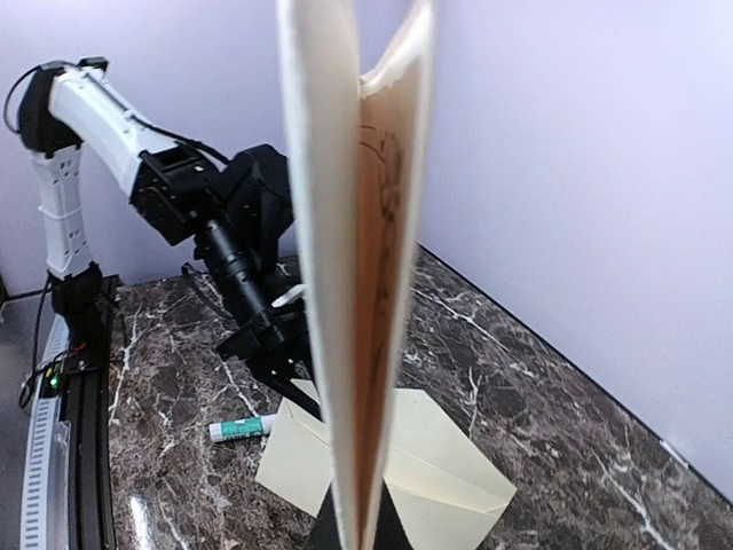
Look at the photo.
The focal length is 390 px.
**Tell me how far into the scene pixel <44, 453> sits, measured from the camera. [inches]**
14.2

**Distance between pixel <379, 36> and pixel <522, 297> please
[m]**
0.645

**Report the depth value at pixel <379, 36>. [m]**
0.773

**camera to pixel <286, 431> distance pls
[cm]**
33.2

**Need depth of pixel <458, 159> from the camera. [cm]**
82.0

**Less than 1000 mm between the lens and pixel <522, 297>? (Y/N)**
Y.

